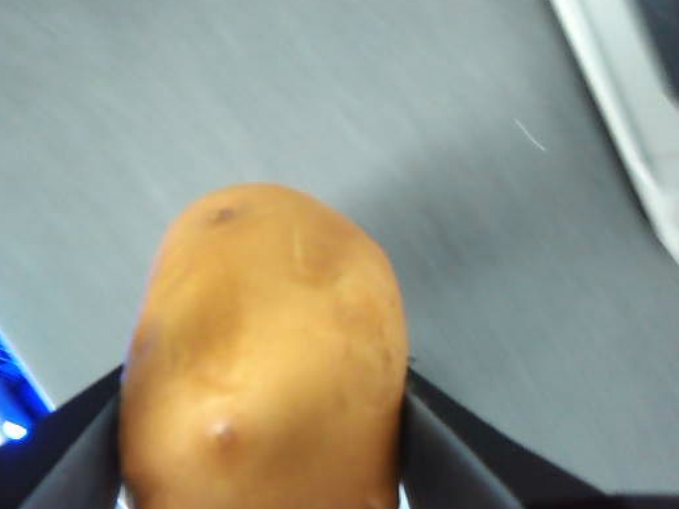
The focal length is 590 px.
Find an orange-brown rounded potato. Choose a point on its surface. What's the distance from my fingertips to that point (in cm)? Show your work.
Where the fingertips would meet: at (268, 377), depth: about 13.4 cm
Orange-brown rounded potato: at (265, 374), depth: about 8.8 cm
Ahead = object depth - fingertip depth = 8.8 - 13.4 = -4.6 cm
Right of the fingertips: about 0.0 cm
Down from the fingertips: about -0.9 cm
Distance = sqrt(ahead^2 + right^2 + down^2) = sqrt((-4.6)^2 + 0.0^2 + (-0.9)^2) = 4.7 cm
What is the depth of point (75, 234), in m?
0.340
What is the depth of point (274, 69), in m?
0.366
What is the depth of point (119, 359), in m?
0.347
